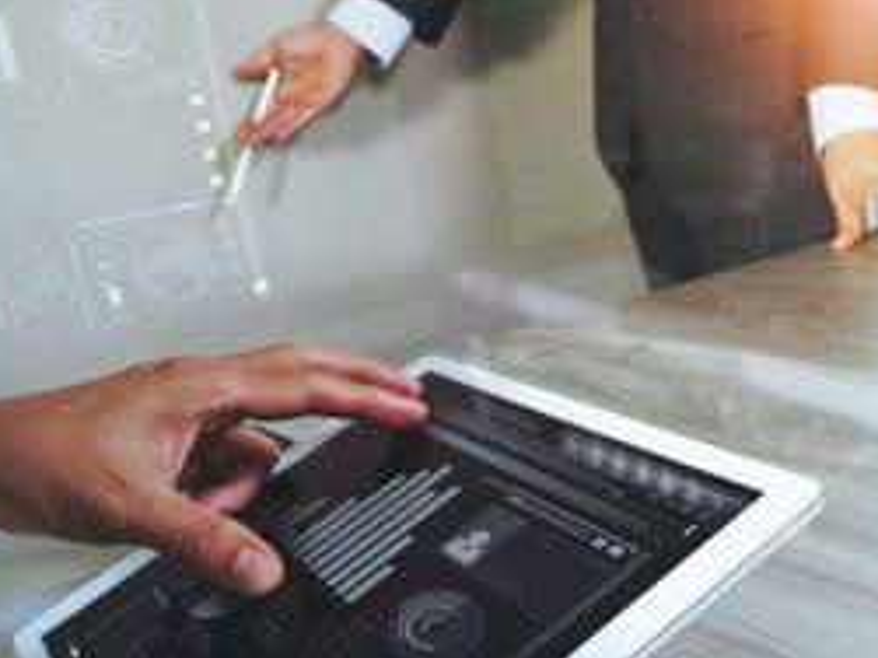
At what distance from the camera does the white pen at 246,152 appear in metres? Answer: 1.48
